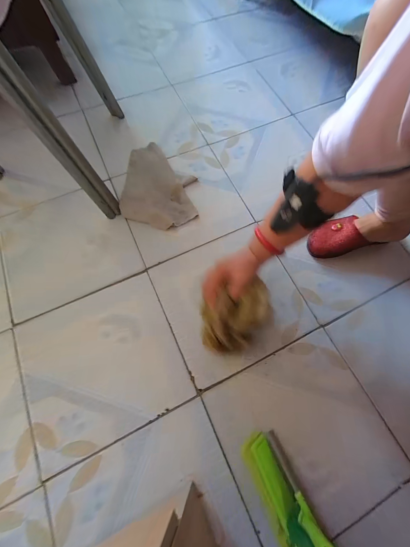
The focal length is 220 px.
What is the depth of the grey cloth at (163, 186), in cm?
57.0
